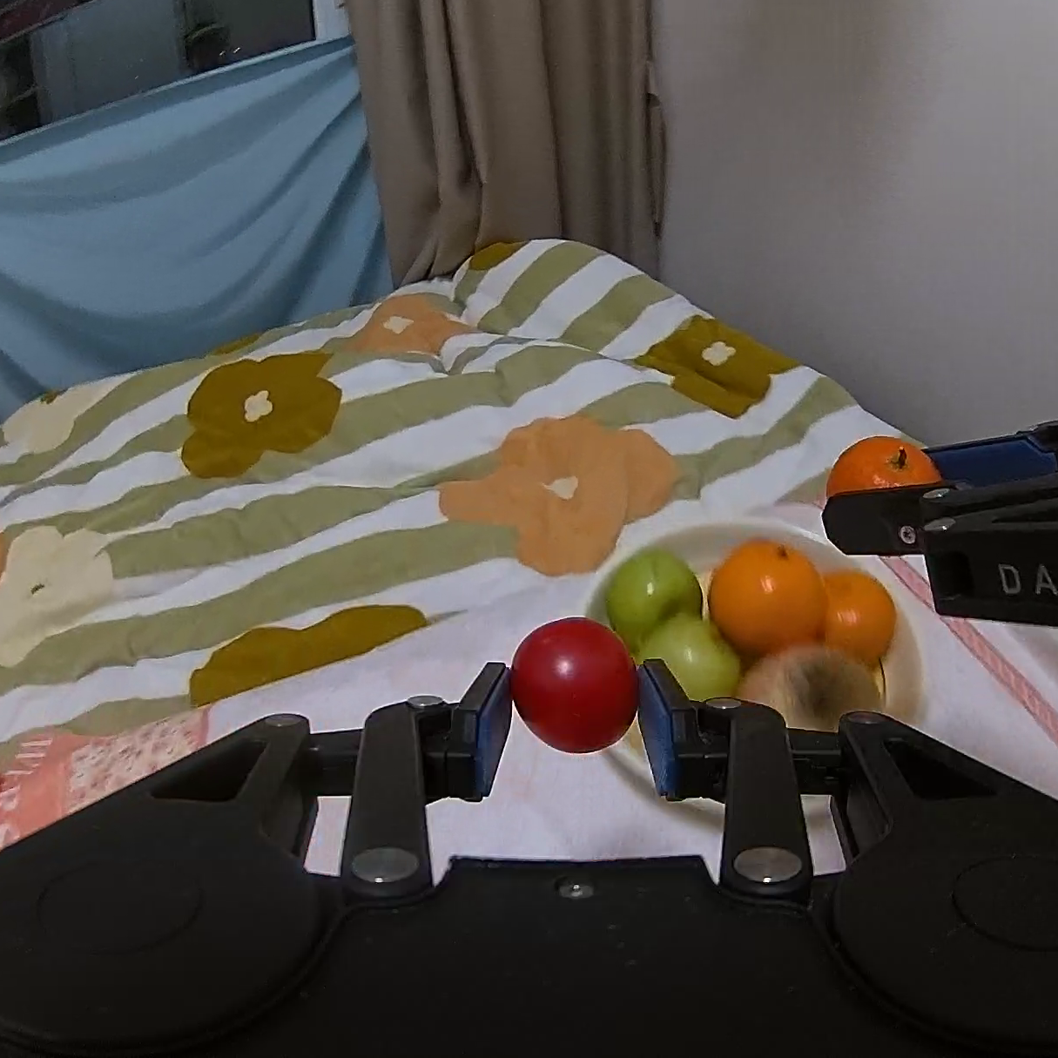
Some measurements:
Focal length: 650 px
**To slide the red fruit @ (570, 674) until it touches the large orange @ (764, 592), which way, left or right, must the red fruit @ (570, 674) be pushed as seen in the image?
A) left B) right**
B) right

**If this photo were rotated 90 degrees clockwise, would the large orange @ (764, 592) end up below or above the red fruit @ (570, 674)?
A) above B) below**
B) below

